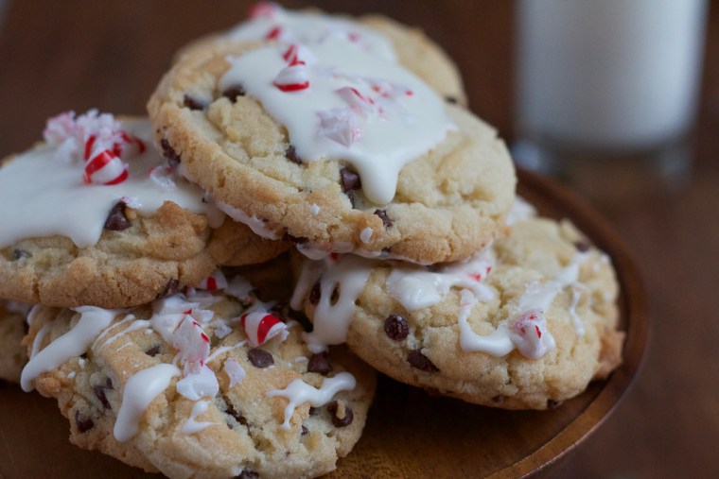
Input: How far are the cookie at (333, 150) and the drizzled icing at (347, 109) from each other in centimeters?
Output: Looks like 1.2 cm.
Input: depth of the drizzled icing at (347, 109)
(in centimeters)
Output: Around 29.1 cm.
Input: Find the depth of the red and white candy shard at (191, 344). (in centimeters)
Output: Roughly 27.4 cm.
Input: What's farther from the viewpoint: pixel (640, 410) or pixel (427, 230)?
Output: Pixel (640, 410) is more distant.
